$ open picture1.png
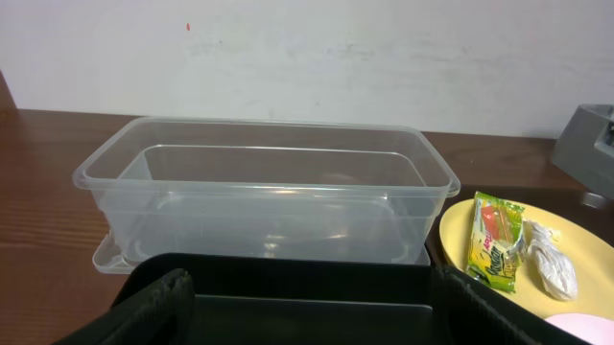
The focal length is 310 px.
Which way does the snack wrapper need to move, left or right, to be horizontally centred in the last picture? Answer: left
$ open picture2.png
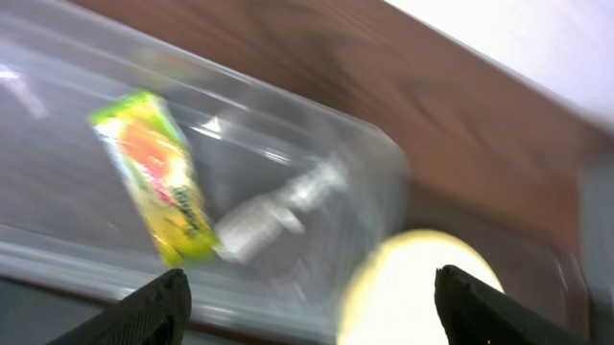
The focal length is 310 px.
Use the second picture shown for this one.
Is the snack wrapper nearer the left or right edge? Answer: left
